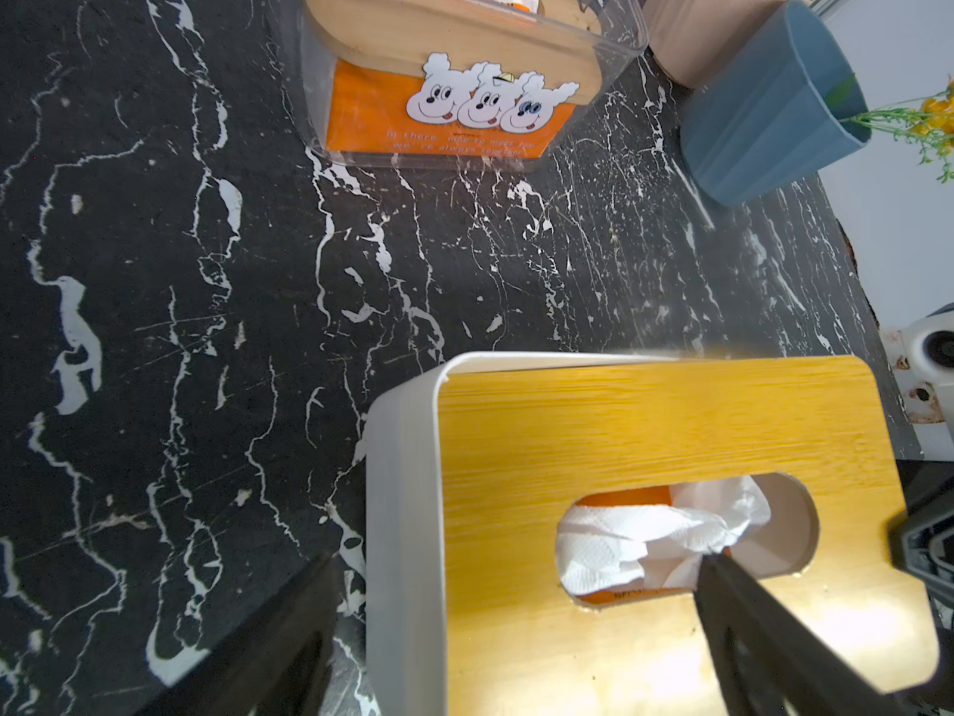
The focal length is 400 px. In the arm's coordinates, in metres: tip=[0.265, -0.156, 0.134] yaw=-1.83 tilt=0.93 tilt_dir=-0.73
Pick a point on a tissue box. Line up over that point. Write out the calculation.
Tissue box: at (483, 639)
Where the gripper would land: (469, 558)
Offset right in the image ≈ 0.006 m
Offset up in the image ≈ -0.021 m
Image right, in the arm's axes = (cos(yaw), sin(yaw)) = (cos(-1.83), sin(-1.83)) = (-0.256, -0.967)
Image up, in the arm's axes = (-sin(yaw), cos(yaw)) = (0.967, -0.256)
Move = offset right × image right + offset up × image up = 0.006 × (-0.256, -0.967) + (-0.021) × (0.967, -0.256) = (-0.022, 0.000) m
Goal = tip + move = (0.265, -0.156) + (-0.022, 0.000) = (0.243, -0.156) m
Distance to move = √((-0.022)² + 0.000²) = 0.022 m
Lined up before the move (within 0.02 m)? 0.022 ≥ 0.02, so no
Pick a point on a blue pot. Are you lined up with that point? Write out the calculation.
Blue pot: at (761, 132)
Where the gripper would land: (469, 558)
Offset right in the image ≈ 0.265 m
Offset up in the image ≈ 0.296 m
Image right, in the arm's axes = (cos(yaw), sin(yaw)) = (cos(-1.83), sin(-1.83)) = (-0.256, -0.967)
Image up, in the arm's axes = (-sin(yaw), cos(yaw)) = (0.967, -0.256)
Move = offset right × image right + offset up × image up = 0.265 × (-0.256, -0.967) + 0.296 × (0.967, -0.256) = (0.218, -0.332) m
Goal = tip + move = (0.265, -0.156) + (0.218, -0.332) = (0.483, -0.488) m
Distance to move = √(0.218² + (-0.332)²) = 0.397 m
Lined up (within 0.02 m)? 0.397 ≥ 0.02, so no
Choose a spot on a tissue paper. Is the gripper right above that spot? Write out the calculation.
Tissue paper: at (638, 545)
Where the gripper would land: (469, 558)
Offset right in the image ≈ 0.064 m
Offset up in the image ≈ 0.000 m
Image right, in the arm's axes = (cos(yaw), sin(yaw)) = (cos(-1.83), sin(-1.83)) = (-0.256, -0.967)
Image up, in the arm's axes = (-sin(yaw), cos(yaw)) = (0.967, -0.256)
Move = offset right × image right + offset up × image up = 0.064 × (-0.256, -0.967) + 0.000 × (0.967, -0.256) = (-0.016, -0.062) m
Goal = tip + move = (0.265, -0.156) + (-0.016, -0.062) = (0.249, -0.218) m
Distance to move = √((-0.016)² + (-0.062)²) = 0.064 m
Lined up (within 0.02 m)? 0.064 ≥ 0.02, so no
